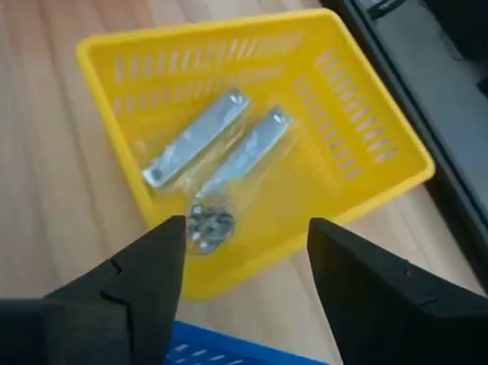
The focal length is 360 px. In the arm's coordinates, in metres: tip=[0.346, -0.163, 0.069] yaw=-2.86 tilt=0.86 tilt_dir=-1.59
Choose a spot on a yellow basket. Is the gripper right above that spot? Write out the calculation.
Yellow basket: at (246, 145)
Spot straight below the gripper: (192, 272)
Error right in the image ≈ 0.027 m
Error up in the image ≈ 0.071 m
Image right, in the arm's axes = (cos(yaw), sin(yaw)) = (cos(-2.86), sin(-2.86)) = (-0.961, -0.278)
Image up, in the arm's axes = (-sin(yaw), cos(yaw)) = (0.278, -0.961)
Move = error right × image right + error up × image up = 0.027 × (-0.961, -0.278) + 0.071 × (0.278, -0.961) = (-0.006, -0.076) m
Target = tip + move = (0.346, -0.163) + (-0.006, -0.076) = (0.340, -0.239) m
Length of the move = √((-0.006)² + (-0.076)²) = 0.076 m
Lined up (within 0.02 m)? 0.076 ≥ 0.02, so no
